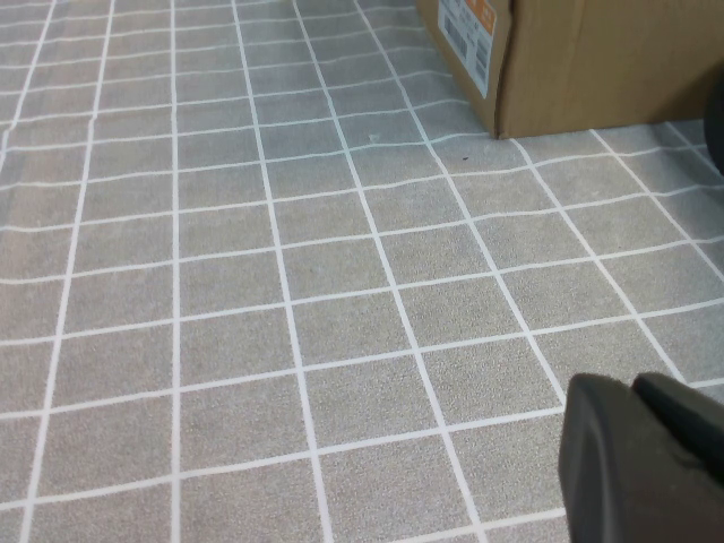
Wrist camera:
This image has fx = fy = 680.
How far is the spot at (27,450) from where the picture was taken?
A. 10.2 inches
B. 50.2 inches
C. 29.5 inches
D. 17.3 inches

A

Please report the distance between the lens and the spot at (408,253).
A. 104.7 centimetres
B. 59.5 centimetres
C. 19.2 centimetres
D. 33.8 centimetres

D

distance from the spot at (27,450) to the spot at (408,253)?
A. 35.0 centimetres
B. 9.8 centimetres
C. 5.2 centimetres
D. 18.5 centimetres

D

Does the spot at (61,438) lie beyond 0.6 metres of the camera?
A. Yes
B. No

B

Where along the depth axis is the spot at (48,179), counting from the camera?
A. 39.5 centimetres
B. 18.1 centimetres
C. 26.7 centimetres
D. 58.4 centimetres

A

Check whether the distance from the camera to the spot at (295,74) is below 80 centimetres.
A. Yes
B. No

A

